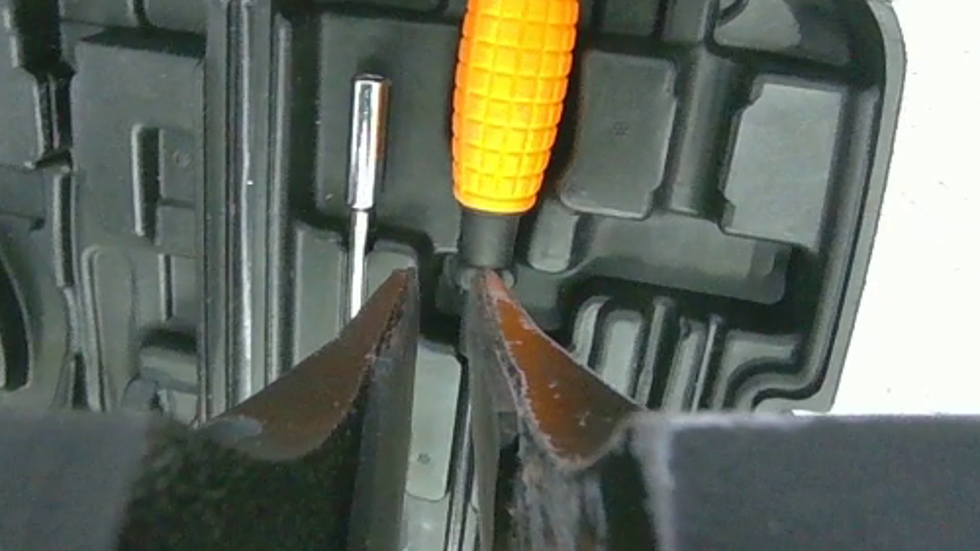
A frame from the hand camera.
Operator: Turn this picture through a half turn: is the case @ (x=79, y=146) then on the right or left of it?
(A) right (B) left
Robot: (A)
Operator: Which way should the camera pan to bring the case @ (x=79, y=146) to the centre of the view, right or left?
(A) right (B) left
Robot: (B)
